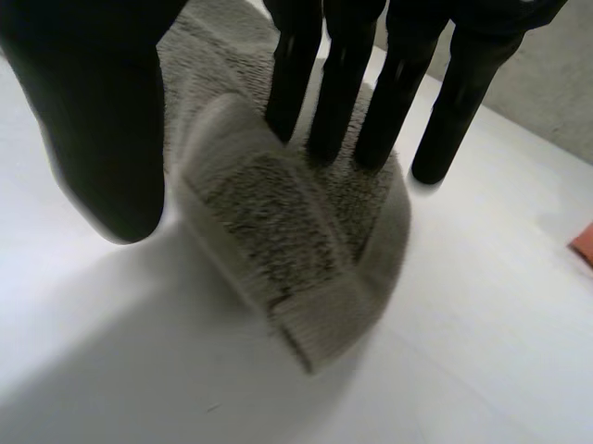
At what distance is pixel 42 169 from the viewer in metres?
0.15

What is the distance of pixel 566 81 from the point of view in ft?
1.66

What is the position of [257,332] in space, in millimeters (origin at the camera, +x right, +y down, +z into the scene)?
(-13, 40, 128)

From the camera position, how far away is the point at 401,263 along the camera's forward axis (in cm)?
18.2

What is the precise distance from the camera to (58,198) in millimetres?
145

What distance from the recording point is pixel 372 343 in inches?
5.54

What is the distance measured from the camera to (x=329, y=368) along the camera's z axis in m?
0.13

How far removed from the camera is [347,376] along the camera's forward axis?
12.7 centimetres

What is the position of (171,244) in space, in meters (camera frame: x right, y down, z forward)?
(-0.047, 0.010, 0.142)

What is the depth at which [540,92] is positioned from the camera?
52.8 centimetres

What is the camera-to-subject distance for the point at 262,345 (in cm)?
12.5
